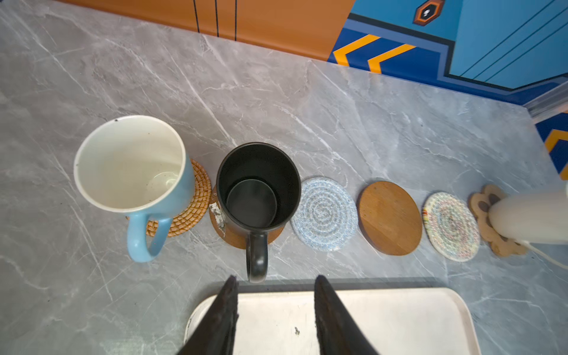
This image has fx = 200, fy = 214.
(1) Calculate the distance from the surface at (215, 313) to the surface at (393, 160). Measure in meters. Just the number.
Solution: 0.386
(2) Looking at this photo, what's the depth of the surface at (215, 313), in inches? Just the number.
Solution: 2.8
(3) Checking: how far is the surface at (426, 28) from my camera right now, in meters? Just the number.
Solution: 0.380
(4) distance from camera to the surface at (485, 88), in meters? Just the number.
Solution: 0.503
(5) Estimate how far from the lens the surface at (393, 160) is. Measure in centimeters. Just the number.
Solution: 36.6
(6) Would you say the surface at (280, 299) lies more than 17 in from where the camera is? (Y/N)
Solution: N
